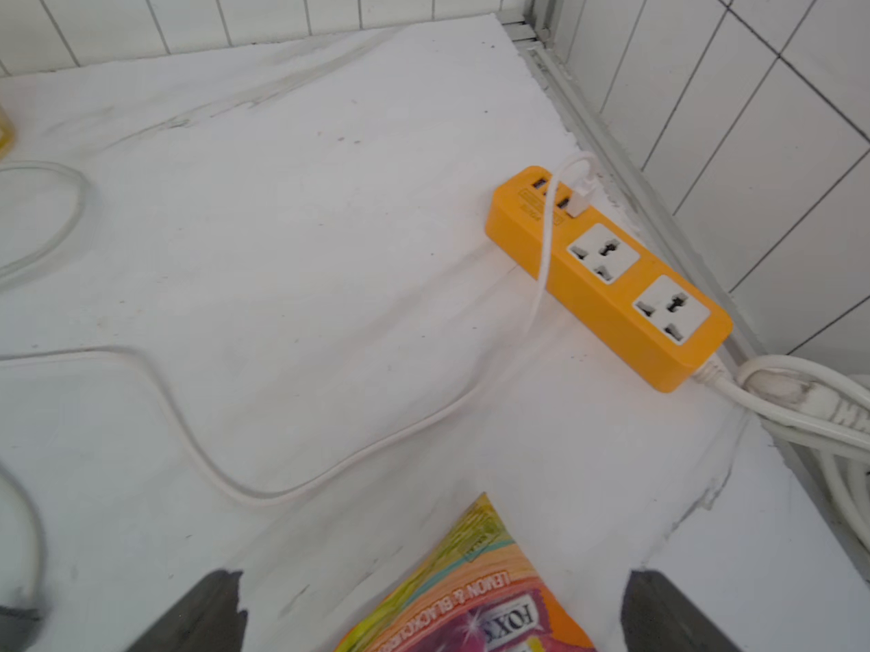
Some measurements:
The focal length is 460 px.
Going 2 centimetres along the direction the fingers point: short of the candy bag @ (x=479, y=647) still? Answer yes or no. Yes
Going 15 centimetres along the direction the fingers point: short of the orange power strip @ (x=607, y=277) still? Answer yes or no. Yes
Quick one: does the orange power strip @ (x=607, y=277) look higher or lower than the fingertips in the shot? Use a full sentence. The orange power strip @ (x=607, y=277) is higher in the shot.
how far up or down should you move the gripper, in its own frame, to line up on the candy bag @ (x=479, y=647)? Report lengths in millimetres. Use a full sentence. The gripper's vertical error to the candy bag @ (x=479, y=647), expressed in its own frame, is 94 millimetres down.
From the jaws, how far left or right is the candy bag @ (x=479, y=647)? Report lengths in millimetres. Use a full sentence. Measured sideways from the fingers, the position of the candy bag @ (x=479, y=647) is 16 millimetres to the right.
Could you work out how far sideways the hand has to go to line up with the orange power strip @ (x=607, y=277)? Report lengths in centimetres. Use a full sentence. The lateral shift required before the jaws line up with the orange power strip @ (x=607, y=277) is 9.9 centimetres to the right.
